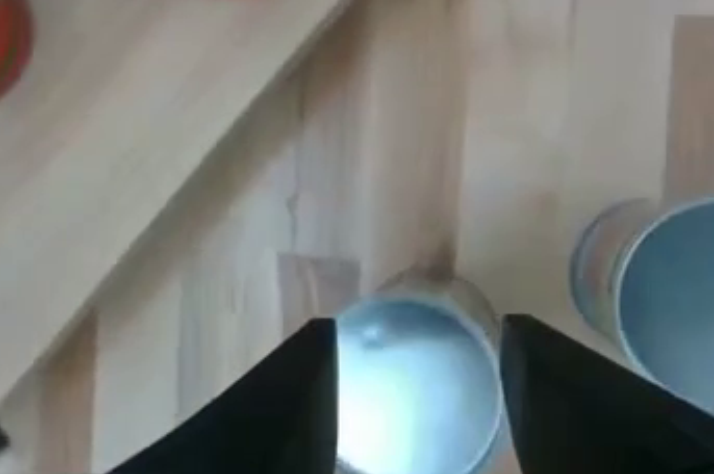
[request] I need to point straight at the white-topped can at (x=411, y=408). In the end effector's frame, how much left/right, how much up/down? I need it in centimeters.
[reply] right by 0.7 / down by 7.4
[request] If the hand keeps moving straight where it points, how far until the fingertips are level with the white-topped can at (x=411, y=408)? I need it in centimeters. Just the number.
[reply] 8.9
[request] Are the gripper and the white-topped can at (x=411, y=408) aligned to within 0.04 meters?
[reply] nope
